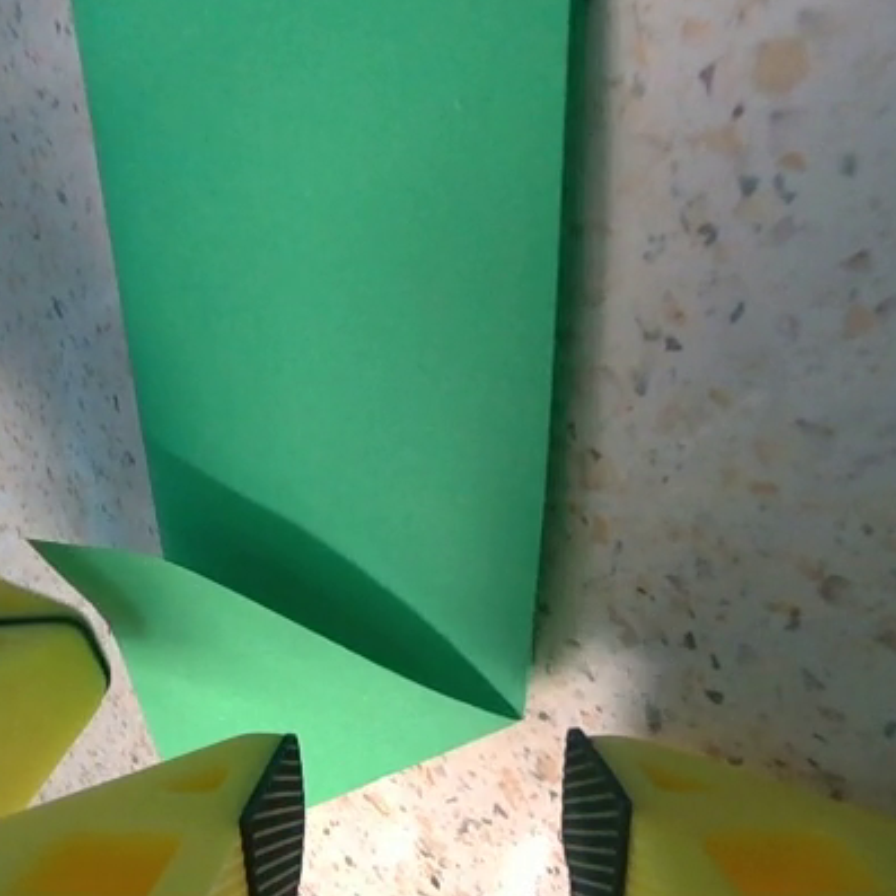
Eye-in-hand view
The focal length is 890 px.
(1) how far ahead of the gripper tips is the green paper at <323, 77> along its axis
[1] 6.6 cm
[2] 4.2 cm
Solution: 2
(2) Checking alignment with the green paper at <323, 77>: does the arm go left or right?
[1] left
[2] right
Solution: 1
